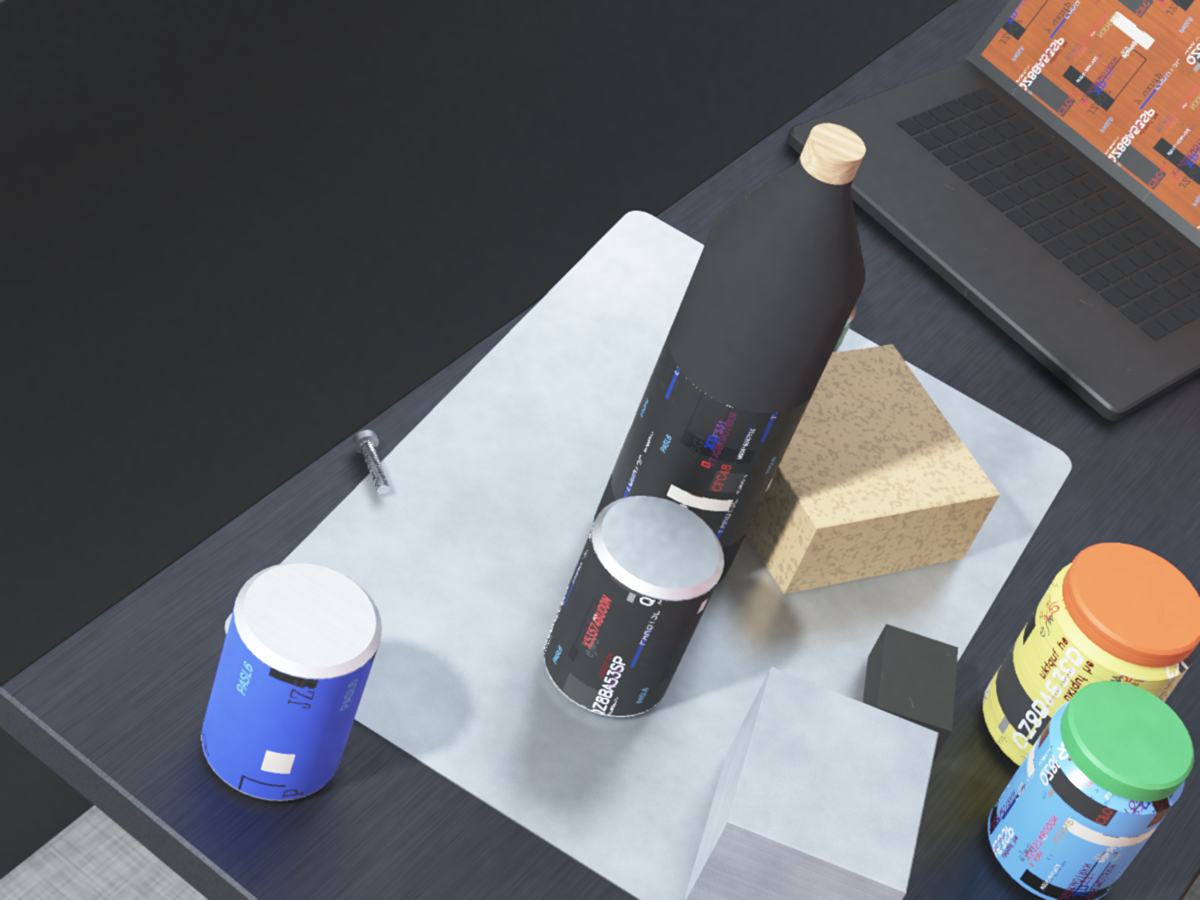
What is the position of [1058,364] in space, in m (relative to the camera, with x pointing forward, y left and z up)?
(1.648, -0.319, 0.059)

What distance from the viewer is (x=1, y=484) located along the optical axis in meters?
1.604

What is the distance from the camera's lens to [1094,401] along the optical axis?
64.40 inches

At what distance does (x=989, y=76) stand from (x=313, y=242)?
0.552 metres

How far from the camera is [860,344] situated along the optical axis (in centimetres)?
161.8

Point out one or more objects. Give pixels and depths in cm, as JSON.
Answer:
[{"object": "bolt", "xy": [367, 448], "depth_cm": 140.3}, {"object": "bottle", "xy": [749, 343], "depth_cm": 126.6}]

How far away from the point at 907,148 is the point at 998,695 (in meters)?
0.541

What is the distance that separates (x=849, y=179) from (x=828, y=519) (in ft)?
0.811

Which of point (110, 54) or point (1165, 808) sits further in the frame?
point (110, 54)

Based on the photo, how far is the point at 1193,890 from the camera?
94.54 inches

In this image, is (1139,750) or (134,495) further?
(134,495)

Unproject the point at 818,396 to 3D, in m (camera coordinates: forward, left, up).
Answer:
(1.471, -0.136, 0.033)

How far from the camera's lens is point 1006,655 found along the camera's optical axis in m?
1.448

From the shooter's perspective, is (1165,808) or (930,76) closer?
(1165,808)

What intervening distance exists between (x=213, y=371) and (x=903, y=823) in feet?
2.464

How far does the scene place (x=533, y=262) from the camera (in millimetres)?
2207

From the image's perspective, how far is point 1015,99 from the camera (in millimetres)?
1869

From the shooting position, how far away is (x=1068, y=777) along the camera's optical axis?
1262mm
